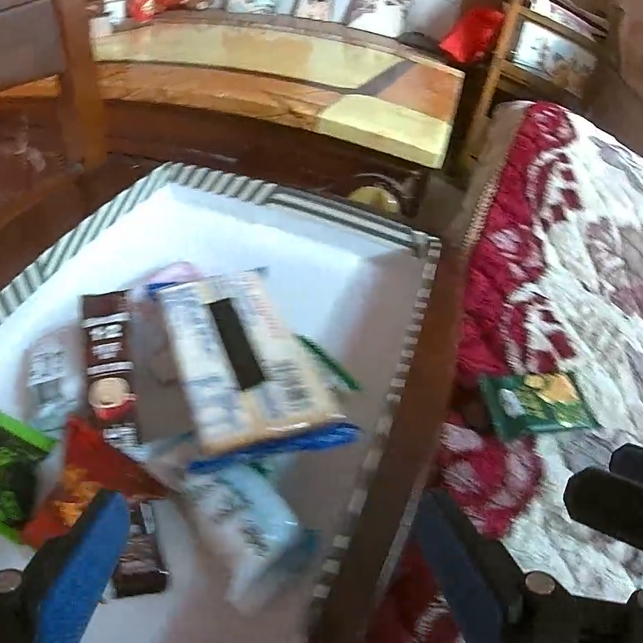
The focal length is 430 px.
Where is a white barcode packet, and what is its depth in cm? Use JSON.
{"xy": [251, 384], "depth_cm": 17.6}
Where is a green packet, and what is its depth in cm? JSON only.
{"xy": [534, 403], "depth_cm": 24.4}
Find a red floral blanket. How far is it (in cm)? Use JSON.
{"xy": [589, 255], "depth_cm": 38.4}
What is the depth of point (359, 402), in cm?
22.9
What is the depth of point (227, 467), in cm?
17.3
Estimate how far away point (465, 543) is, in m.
0.083
